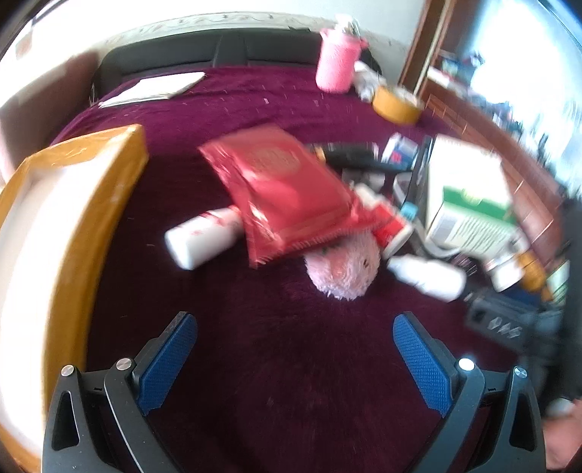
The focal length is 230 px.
Which sits in front relative to the camera, the surface at (172,216) or the surface at (227,304)?
Answer: the surface at (227,304)
Report the depth value at the tape-wrapped tray near (113,189). Answer in inches. A rough figure will do.
Answer: about 6 inches
Tell me the distance from the camera to the pink plush toy near (343,268). Answer in inches. A rough figure will do.
Answer: about 6 inches
How far back is the surface at (403,95) relative to the surface at (322,289), as seen by the camera, in inches? A rough figure will do.
Answer: about 10 inches
From the camera, how far is the surface at (355,225), in inches? A rough figure will do.
Answer: about 6 inches
How far away does the surface at (246,332) sit from the point where this was shot, in inches? A rough figure will do.
Answer: about 5 inches
Estimate the camera's range to the surface at (314,334). Answer in inches. A rough figure will do.
Answer: about 6 inches
